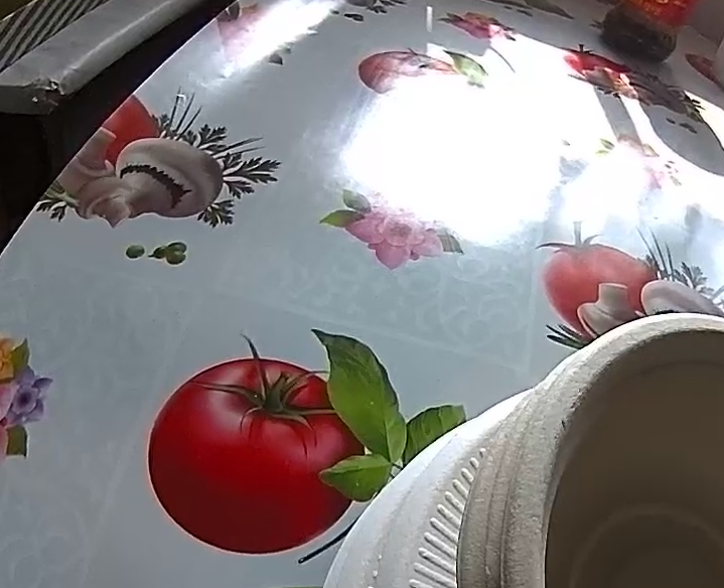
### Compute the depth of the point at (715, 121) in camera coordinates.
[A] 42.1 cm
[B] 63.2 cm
A

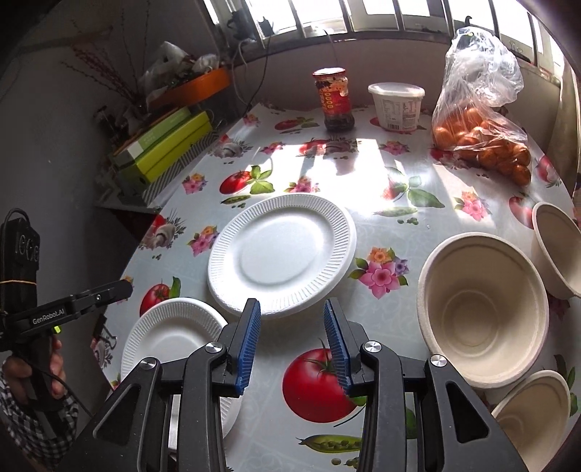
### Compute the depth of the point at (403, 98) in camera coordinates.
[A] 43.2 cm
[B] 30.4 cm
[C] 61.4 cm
B

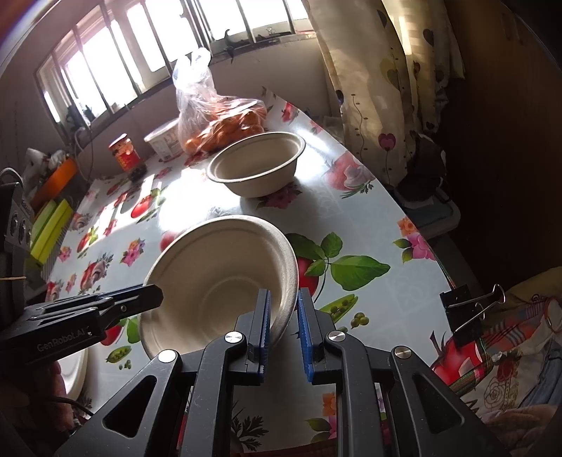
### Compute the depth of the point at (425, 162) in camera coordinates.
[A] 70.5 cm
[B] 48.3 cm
B

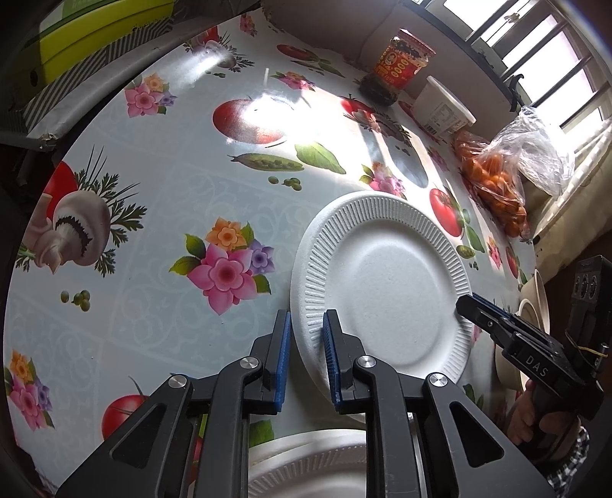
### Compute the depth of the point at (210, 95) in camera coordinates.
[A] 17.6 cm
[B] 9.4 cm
A

